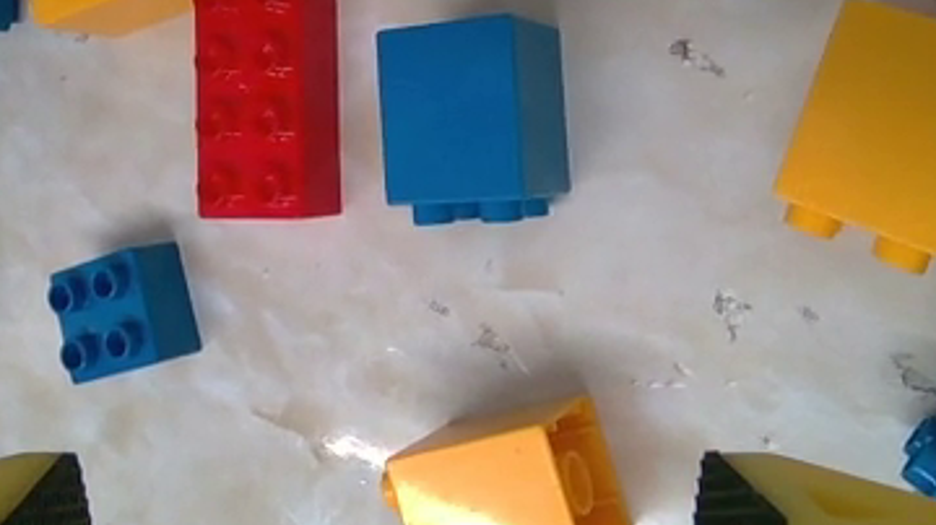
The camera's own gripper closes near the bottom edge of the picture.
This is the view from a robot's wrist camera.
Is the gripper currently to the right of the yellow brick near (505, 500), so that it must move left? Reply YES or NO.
NO
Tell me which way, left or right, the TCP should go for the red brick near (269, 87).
left
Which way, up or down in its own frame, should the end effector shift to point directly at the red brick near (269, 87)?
down
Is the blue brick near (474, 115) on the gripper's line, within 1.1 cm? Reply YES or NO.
NO
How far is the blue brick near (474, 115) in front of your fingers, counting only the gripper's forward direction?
12.3 cm
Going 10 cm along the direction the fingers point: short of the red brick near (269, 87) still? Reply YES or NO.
YES
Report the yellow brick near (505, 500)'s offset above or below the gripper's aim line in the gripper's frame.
down: 8.8 cm
